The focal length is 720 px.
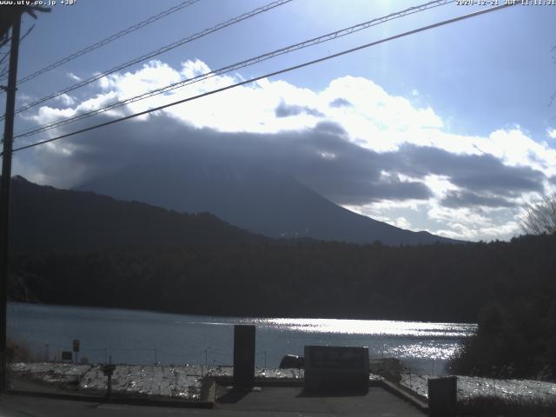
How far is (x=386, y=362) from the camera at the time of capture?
30.3 meters

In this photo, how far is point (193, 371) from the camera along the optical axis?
78.4 feet

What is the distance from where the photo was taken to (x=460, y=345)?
2029 inches

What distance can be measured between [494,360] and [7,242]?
3040 cm

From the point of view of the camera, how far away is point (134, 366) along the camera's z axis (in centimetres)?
2462

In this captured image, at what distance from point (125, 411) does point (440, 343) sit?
178 feet

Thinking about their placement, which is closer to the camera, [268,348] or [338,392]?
[338,392]

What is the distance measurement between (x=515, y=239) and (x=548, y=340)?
3986cm

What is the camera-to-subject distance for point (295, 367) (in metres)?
35.2

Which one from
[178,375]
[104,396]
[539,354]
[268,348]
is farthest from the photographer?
[268,348]

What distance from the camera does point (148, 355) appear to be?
43.8m

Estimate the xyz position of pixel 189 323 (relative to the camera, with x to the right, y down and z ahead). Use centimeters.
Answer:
(-937, 1223, 7681)

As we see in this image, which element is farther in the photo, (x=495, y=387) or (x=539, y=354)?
(x=539, y=354)

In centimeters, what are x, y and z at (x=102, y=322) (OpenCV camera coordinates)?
(-1704, 1107, 7000)

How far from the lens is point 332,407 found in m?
18.1

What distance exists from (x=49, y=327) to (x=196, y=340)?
596 inches

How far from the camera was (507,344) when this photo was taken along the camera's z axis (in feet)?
140

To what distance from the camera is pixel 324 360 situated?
21125 mm

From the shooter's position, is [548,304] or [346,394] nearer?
[346,394]

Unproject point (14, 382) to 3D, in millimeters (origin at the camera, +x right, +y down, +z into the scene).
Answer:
(-7593, 5016, 20812)

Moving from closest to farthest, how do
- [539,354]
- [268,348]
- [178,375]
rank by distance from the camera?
[178,375]
[539,354]
[268,348]

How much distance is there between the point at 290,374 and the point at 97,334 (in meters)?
37.6

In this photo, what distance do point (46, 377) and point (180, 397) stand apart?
214 inches
